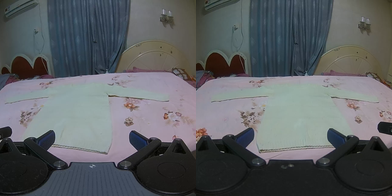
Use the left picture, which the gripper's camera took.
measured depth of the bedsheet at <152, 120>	0.488 metres
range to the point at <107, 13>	1.518 metres
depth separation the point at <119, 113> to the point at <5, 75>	1.165 metres
